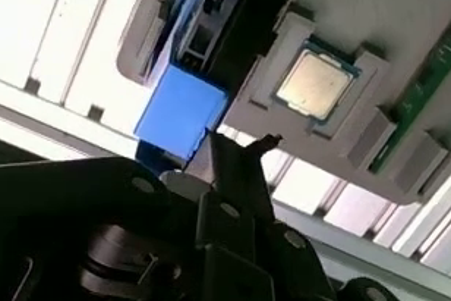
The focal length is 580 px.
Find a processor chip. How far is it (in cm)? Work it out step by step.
Position in the image: (317, 82)
Opposite edges: (298, 112), (332, 57)
Apparent span = sqrt((332 - 298)^2 + (112 - 57)^2) = 65 px
True span ≈ 3.4 cm
Depth = focal length * true span / apparent span = 580 * 3.4 / 65 = 30.3 cm
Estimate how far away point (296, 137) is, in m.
0.344
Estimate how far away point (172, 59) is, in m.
0.176
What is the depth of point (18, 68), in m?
0.336
